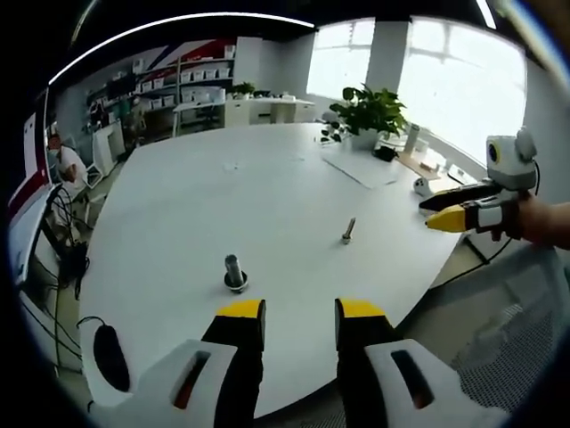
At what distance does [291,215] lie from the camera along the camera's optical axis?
0.43m

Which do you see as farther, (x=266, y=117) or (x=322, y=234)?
(x=266, y=117)

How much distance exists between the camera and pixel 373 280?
12.22 inches

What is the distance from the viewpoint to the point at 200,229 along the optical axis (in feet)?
1.17

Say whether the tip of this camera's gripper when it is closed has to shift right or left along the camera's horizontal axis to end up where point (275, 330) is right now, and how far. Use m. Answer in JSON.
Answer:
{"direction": "left", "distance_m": 0.028}

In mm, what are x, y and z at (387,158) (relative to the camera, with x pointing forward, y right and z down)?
(841, 455, -295)

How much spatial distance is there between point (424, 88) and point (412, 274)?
3095 mm

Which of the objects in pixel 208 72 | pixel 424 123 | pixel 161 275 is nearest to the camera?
pixel 161 275

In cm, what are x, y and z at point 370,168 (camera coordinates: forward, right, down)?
(71.6, 29.7, -19.6)

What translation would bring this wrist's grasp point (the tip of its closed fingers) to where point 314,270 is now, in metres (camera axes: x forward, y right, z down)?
(0.194, 0.033, 0.042)

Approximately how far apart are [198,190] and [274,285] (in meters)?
0.35

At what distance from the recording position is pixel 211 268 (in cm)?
29.2

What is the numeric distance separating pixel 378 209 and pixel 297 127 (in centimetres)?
88.7

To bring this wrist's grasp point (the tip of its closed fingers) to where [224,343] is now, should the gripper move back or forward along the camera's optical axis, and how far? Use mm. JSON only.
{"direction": "back", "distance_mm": 62}

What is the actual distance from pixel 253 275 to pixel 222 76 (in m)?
5.62

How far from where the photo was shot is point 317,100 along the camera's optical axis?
12.050 feet

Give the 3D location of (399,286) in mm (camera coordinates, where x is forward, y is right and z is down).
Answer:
(301, 192, 131)

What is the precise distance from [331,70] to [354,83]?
72.6cm

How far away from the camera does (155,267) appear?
0.876ft

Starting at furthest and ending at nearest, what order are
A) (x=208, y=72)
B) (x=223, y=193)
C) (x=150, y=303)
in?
(x=208, y=72) → (x=223, y=193) → (x=150, y=303)

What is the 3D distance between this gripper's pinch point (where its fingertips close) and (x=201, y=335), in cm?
19.2

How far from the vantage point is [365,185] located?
23.36 inches

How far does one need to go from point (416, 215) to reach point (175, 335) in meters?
0.65

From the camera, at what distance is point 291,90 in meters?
4.19

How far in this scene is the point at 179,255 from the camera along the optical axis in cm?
29.9

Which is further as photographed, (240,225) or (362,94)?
(362,94)
